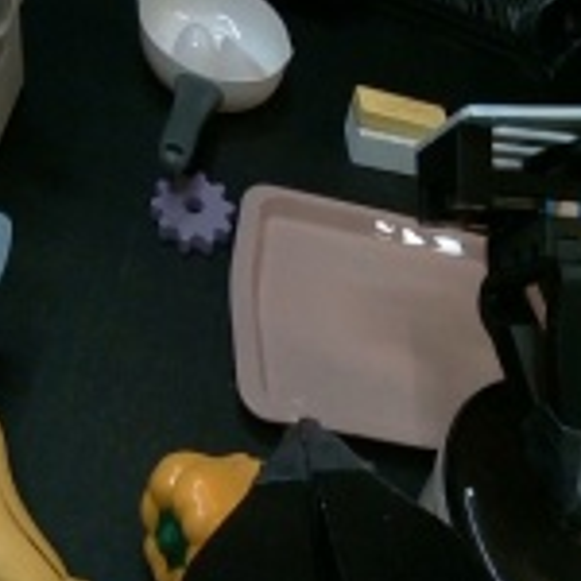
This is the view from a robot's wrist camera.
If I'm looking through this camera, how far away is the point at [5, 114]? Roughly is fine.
0.43 m
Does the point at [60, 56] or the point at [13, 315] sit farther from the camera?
the point at [60, 56]
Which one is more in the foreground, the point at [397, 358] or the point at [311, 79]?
the point at [397, 358]
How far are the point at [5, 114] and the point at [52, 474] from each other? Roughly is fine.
0.22 m
